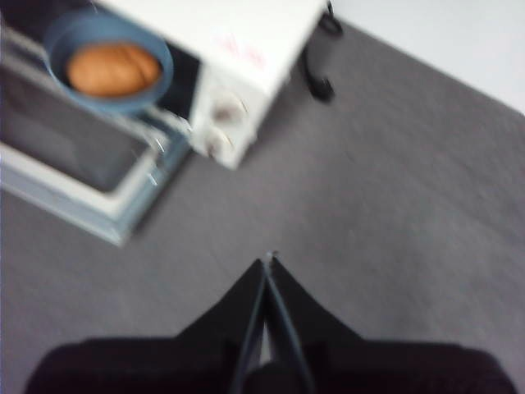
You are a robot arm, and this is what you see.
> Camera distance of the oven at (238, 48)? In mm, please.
344 mm
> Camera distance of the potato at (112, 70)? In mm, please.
368 mm
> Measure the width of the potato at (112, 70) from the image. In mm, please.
54 mm
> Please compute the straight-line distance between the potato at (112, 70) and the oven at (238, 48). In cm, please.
13 cm
